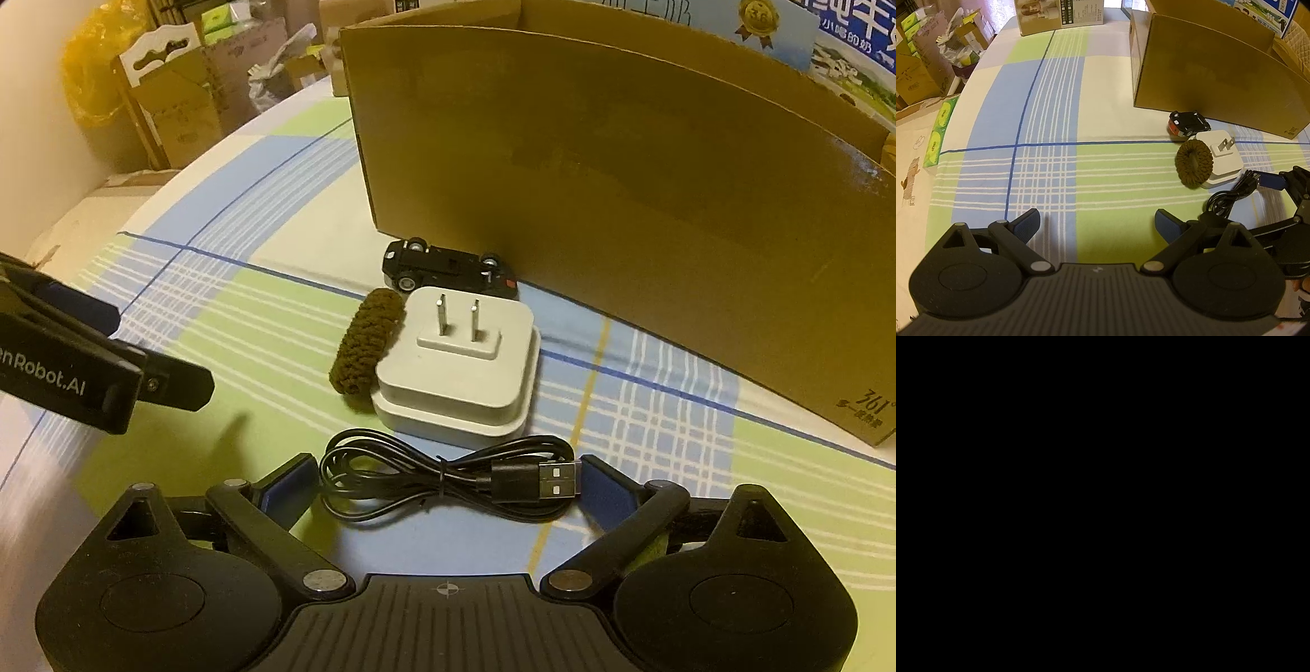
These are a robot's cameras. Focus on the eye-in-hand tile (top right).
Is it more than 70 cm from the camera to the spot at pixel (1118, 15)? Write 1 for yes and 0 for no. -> 0
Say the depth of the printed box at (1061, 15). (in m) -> Roughly 0.298 m from the viewpoint.
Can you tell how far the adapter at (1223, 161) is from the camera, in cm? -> It's about 17.4 cm away.
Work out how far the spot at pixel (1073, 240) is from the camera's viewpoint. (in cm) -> Depth: 16.4 cm.
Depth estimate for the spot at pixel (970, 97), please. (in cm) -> It's about 24.2 cm away.
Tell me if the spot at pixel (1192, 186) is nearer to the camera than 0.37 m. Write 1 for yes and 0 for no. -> 1
